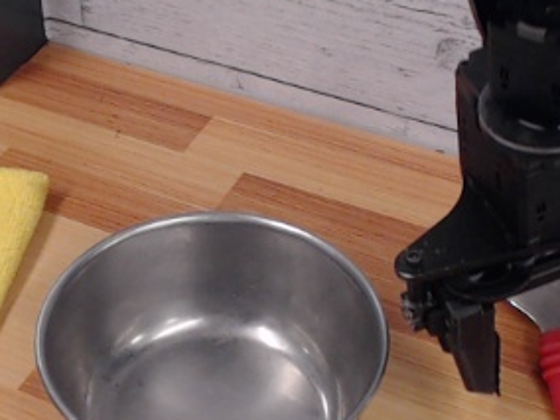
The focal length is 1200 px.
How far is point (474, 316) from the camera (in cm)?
38.0
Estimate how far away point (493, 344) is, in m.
0.393
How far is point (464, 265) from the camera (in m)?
0.372
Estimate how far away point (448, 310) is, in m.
0.382
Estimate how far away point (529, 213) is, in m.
0.360
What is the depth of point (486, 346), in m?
0.392
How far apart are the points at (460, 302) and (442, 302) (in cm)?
0.7
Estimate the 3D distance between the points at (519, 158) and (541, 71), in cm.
2.9
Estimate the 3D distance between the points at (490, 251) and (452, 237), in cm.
1.3
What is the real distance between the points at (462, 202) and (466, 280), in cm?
2.7
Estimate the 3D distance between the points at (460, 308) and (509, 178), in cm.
4.5
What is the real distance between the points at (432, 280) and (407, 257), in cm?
1.5
